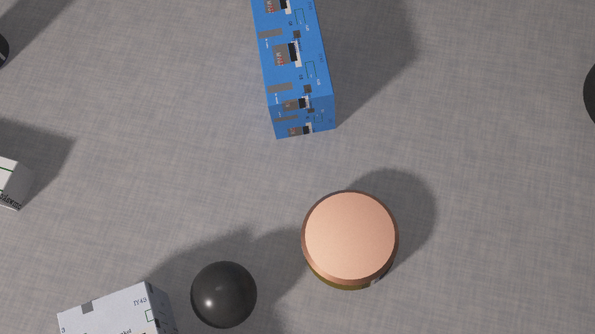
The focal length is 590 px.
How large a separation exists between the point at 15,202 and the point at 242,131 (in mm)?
228

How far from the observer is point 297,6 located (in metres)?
0.548

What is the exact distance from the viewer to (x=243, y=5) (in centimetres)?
64.2

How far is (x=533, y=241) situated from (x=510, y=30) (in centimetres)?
22.3

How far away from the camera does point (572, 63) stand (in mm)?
588

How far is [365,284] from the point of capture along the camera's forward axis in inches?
19.70

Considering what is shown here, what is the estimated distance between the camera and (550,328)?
0.499 m

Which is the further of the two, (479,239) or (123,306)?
(479,239)

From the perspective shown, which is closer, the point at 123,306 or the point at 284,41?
the point at 123,306

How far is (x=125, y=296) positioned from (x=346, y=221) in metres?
0.192

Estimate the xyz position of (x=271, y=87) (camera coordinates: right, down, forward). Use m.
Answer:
(-0.023, -0.070, 0.519)

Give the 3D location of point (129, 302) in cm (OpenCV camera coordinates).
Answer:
(-13.2, 10.8, 46.5)

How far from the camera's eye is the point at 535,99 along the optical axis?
576mm

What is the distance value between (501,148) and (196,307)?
1.041 ft

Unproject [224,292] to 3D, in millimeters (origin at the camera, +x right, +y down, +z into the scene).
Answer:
(-59, 101, 474)

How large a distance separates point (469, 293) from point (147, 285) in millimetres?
275

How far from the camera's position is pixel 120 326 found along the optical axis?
1.505ft

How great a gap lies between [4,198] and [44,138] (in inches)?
3.18

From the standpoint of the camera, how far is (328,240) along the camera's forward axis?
1.656 feet

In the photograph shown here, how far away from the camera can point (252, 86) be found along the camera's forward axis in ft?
1.983
